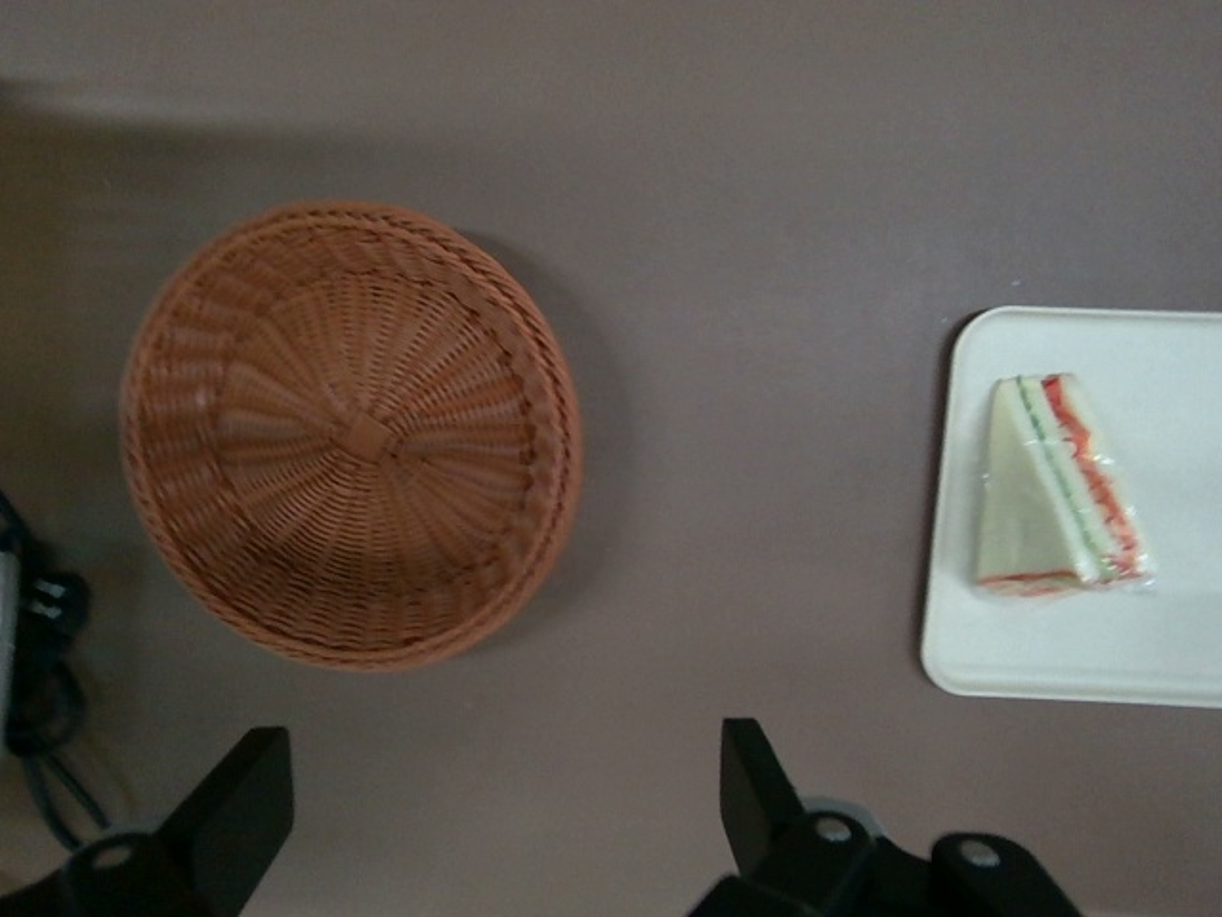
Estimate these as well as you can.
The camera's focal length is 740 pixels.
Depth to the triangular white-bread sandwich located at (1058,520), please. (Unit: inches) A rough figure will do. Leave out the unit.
17

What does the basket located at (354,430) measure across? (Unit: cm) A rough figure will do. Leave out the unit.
29

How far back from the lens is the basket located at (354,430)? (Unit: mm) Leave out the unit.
500

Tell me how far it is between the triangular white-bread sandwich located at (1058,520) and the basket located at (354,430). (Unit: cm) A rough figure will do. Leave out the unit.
44

